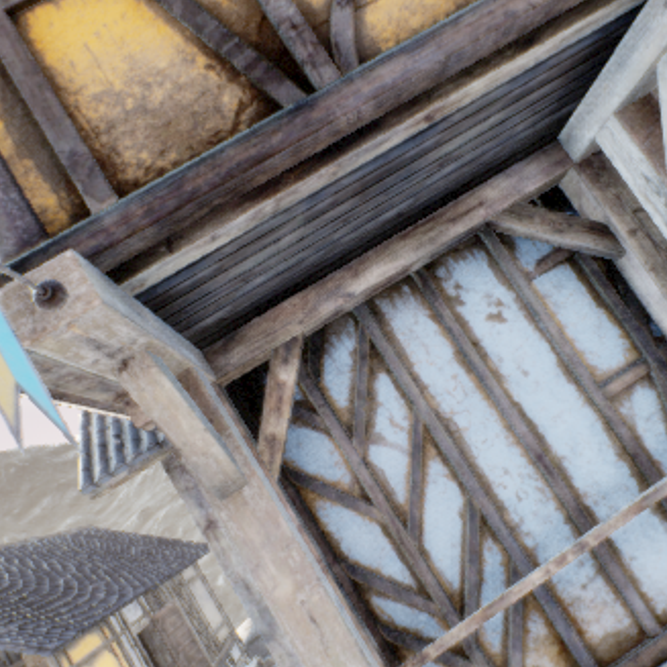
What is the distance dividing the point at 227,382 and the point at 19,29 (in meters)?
2.08

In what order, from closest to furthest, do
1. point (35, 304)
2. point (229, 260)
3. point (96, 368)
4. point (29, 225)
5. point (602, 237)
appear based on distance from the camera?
point (35, 304) → point (29, 225) → point (96, 368) → point (229, 260) → point (602, 237)

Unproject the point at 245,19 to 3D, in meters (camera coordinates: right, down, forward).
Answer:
(-0.32, -1.14, 2.45)

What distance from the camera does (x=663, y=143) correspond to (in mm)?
3201

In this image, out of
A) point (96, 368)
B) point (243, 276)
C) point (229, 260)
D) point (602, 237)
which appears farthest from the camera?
point (602, 237)

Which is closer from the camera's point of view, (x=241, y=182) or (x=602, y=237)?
(x=241, y=182)

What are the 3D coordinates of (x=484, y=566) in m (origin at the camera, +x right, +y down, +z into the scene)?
(0.92, 1.41, 3.86)

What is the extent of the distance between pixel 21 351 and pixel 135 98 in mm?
1287

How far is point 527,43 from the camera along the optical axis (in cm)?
253

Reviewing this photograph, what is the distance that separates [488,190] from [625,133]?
826mm

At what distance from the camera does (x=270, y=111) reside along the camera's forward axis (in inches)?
93.7

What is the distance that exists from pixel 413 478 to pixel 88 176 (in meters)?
2.54

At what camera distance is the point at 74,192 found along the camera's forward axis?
233 cm

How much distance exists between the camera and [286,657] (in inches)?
251

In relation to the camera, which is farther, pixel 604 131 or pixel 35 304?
pixel 604 131

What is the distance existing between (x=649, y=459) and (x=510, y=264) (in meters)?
1.50

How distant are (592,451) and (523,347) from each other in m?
0.77

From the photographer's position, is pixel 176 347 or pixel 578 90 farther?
pixel 578 90

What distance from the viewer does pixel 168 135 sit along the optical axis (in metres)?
2.37

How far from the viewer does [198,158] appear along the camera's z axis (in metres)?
2.29

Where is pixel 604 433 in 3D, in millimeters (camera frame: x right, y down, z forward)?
(1706, 632, 4001)

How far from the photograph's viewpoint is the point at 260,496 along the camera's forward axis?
9.85 ft

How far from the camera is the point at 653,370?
13.3 feet
